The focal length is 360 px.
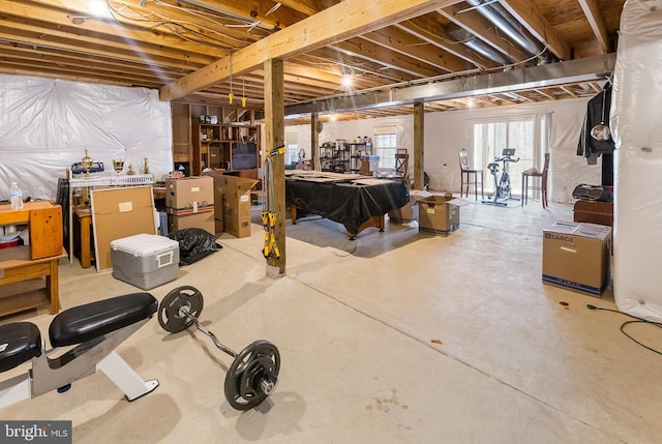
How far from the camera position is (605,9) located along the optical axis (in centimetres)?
354

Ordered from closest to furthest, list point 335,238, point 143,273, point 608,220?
point 143,273
point 608,220
point 335,238

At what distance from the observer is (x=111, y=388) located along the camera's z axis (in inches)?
78.0

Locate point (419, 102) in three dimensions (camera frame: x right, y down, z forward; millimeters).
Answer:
(1615, -2172, 6648)

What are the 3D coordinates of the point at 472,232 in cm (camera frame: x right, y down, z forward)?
(217, 16, 560)

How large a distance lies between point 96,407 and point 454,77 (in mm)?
5938

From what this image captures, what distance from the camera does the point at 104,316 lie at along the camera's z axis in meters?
1.68

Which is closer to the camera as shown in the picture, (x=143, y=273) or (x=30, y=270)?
(x=30, y=270)

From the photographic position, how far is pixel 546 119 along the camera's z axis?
866 centimetres

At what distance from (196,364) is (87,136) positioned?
15.3ft

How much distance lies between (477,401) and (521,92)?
750 cm

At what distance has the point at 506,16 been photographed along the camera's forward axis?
345 cm

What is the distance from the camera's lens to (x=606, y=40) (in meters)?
4.00

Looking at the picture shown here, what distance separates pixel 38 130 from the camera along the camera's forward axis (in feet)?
16.1

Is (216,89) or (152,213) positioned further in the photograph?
(216,89)

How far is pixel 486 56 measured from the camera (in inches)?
186

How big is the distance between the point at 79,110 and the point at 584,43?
6852 millimetres

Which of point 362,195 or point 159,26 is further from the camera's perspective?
point 362,195

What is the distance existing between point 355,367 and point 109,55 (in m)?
4.27

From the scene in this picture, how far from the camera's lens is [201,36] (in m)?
3.67

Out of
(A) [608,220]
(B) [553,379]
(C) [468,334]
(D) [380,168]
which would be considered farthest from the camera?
(D) [380,168]

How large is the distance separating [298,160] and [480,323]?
11.0 m

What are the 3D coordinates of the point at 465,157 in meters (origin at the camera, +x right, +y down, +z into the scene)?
(3.64, -1.73, 9.82)
